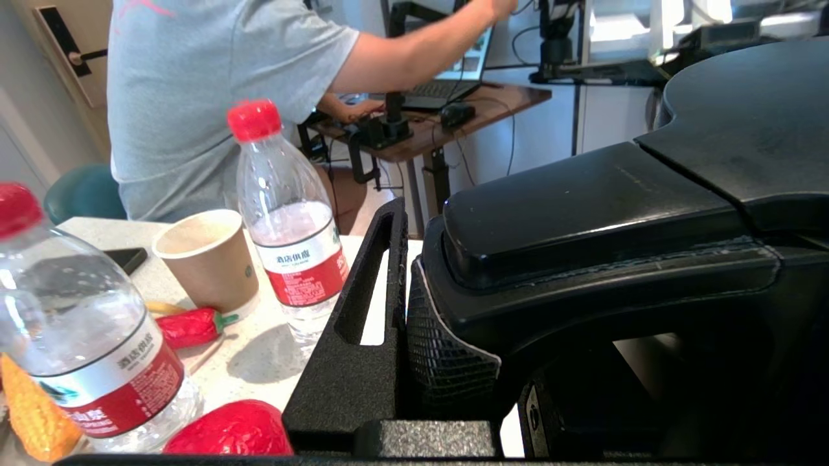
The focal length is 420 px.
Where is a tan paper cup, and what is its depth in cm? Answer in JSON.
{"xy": [207, 258], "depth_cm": 37.1}
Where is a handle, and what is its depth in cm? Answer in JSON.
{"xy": [77, 59], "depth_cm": 159.6}
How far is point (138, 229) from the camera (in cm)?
63.1
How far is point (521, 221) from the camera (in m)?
0.076
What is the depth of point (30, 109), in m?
1.460
